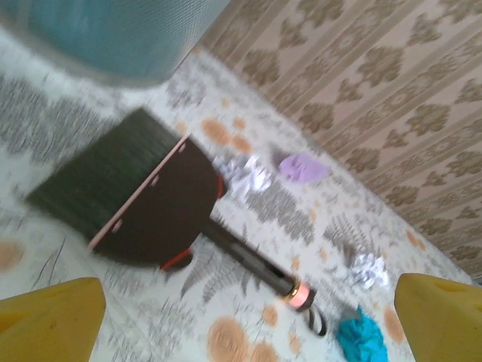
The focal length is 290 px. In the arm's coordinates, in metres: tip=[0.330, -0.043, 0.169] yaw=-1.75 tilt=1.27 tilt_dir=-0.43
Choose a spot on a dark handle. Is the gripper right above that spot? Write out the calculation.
Dark handle: at (282, 282)
Where the gripper would land: below the picture
Error right in the picture: about 0.142 m
Error up in the picture: about 0.080 m
Picture right, in the arm's axes = (cos(yaw), sin(yaw)) = (cos(-1.75), sin(-1.75)) = (-0.178, -0.984)
Picture up, in the arm's axes = (-sin(yaw), cos(yaw)) = (0.984, -0.178)
Move = error right * picture right + error up * picture up = 0.142 * (-0.178, -0.984) + 0.080 * (0.984, -0.178) = (0.053, -0.154) m
Goal = tip + move = (0.330, -0.043) + (0.053, -0.154) = (0.383, -0.197) m
Distance to move = sqrt(0.053^2 + (-0.154)^2) = 0.163 m
Lined up (within 0.02 m)? 0.163 >= 0.02, so no
